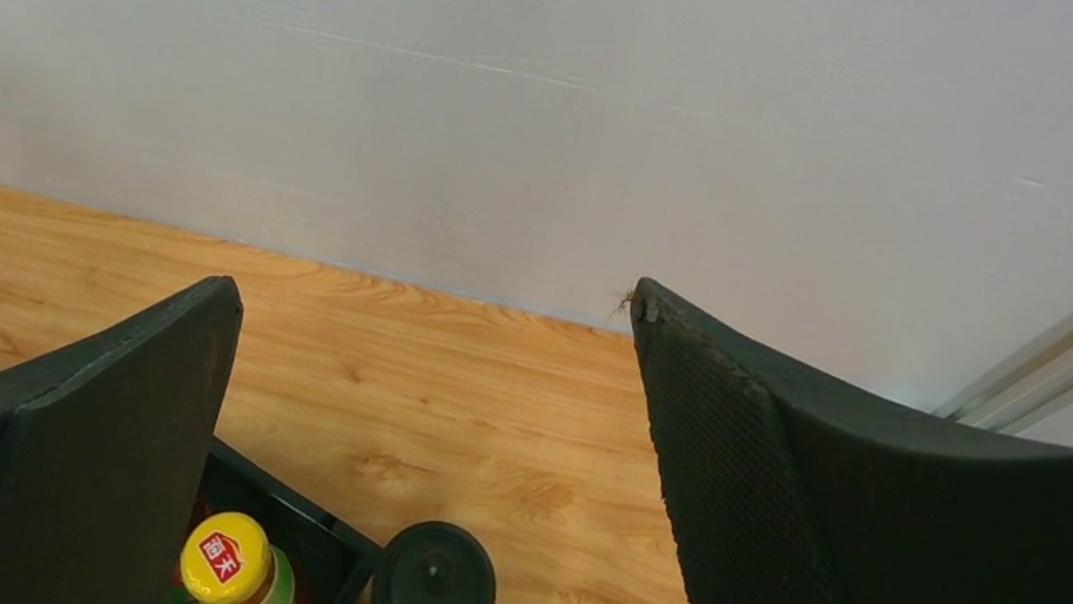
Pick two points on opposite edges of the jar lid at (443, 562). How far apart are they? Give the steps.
Real size ≈ 5.5 cm
Edges: (380, 562), (489, 562)
Size in the image = 489 - 380 = 109 px
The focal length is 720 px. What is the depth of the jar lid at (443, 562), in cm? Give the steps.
Depth = focal length * real size / size in the image = 720 * 5.5 / 109 = 36.3 cm
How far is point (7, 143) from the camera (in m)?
0.573
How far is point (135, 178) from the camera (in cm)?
57.0
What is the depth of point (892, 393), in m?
0.553
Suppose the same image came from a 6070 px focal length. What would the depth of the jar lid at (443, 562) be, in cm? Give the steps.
Depth = focal length * real size / size in the image = 6070 * 5.5 / 109 = 306.3 cm
